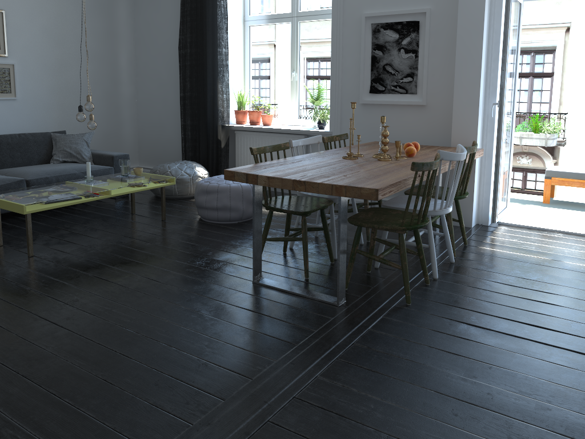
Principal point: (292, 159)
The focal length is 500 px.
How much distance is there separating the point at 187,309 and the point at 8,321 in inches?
35.5

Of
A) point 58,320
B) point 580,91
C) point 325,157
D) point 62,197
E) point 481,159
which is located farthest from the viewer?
point 580,91

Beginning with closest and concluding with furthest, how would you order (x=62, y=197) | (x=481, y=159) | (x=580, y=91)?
(x=481, y=159) → (x=62, y=197) → (x=580, y=91)

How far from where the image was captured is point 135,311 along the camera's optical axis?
108 inches

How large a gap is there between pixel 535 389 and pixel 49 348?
2142 millimetres

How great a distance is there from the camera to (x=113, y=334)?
2.48 metres

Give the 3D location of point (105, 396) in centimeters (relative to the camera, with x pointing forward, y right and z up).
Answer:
(197, -73, -93)

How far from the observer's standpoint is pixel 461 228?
12.9 ft

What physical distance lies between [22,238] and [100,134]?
2.76 meters

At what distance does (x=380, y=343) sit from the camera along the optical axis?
2411 mm

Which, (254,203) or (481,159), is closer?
(254,203)

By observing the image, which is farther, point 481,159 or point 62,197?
point 62,197

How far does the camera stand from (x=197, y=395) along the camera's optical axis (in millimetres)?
1990

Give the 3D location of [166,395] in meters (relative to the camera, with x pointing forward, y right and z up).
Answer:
(1.99, -0.50, -0.93)

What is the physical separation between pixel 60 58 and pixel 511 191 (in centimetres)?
1050

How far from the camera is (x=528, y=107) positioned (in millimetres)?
11946

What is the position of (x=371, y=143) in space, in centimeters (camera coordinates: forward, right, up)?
(471, 73, 15)

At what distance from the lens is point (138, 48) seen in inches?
272

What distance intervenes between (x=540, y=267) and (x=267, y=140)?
3289 mm

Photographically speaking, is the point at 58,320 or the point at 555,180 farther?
the point at 555,180

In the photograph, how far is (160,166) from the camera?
18.4ft

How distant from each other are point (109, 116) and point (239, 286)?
4.40 m

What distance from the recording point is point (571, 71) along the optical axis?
37.0ft
